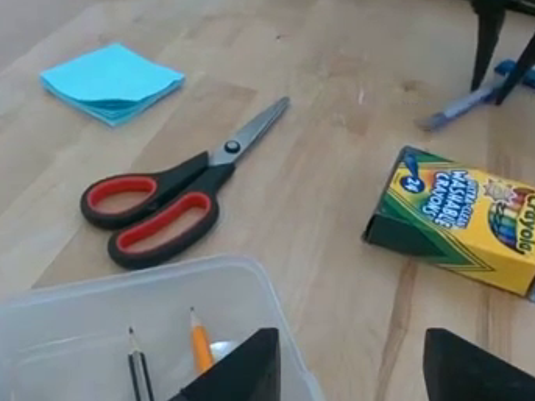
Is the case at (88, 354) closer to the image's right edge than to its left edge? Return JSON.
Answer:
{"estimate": "no"}
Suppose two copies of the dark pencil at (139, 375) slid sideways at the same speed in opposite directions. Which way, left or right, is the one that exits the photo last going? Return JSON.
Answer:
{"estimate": "right"}
